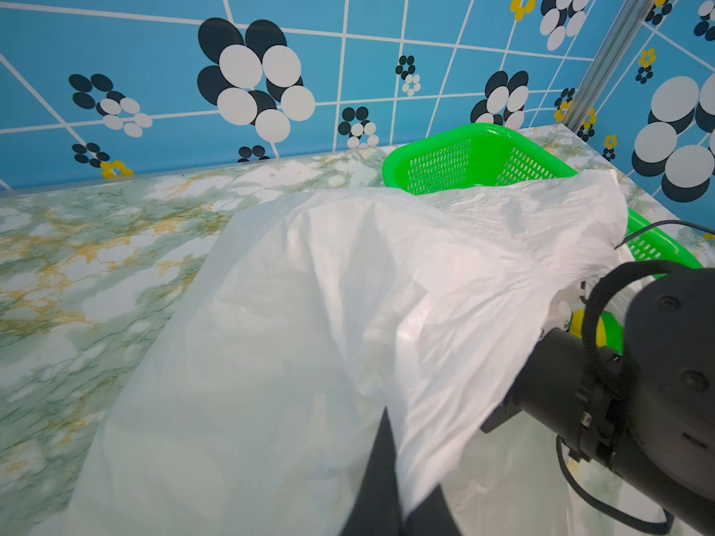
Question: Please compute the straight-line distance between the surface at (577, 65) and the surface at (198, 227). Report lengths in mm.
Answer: 806 mm.

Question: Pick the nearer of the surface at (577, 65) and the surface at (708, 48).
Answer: The surface at (708, 48).

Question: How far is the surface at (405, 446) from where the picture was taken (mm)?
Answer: 74 mm.

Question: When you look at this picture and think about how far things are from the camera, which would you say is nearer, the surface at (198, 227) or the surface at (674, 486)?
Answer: The surface at (674, 486).

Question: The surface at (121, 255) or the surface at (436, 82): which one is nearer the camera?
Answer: The surface at (121, 255).

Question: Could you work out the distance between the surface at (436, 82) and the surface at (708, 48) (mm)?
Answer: 489 mm.

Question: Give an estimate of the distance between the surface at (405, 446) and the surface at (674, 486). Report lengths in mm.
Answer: 135 mm.

